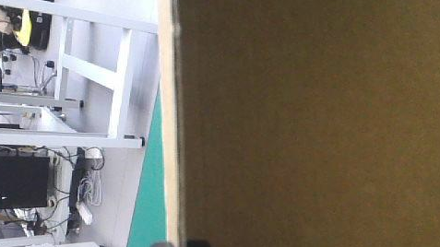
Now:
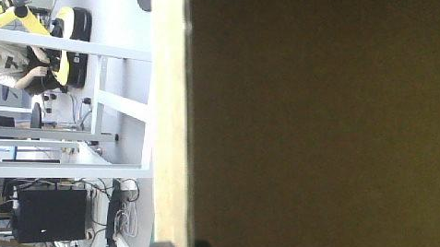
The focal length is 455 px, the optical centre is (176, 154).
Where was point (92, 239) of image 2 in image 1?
[55, 207]
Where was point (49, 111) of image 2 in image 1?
[8, 72]
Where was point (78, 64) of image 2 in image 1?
[41, 24]
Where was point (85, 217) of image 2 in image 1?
[47, 185]
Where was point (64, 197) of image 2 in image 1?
[25, 164]
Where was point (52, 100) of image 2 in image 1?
[12, 62]
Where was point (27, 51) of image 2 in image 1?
out of view
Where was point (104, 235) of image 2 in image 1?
[67, 203]
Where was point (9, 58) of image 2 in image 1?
out of view
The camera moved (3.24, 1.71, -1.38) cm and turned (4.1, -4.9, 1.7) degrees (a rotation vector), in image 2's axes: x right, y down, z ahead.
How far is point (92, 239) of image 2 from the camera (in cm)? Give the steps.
Match in image 1: (55, 207)
Lens distortion: small
Without the rotation = (55, 207) rotated by (-4.1, 4.9, -1.7) degrees = (97, 242)
Shift in x = 97 - 92 = 5 px, too small to triangulate
Depth by eye ≈ 329.1 cm
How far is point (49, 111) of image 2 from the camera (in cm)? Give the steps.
Match in image 1: (8, 72)
Lens distortion: small
Without the rotation = (8, 72) rotated by (-4.1, 4.9, -1.7) degrees = (51, 111)
Shift in x = 51 - 49 = 2 px, too small to triangulate
Depth by eye ≈ 483.0 cm
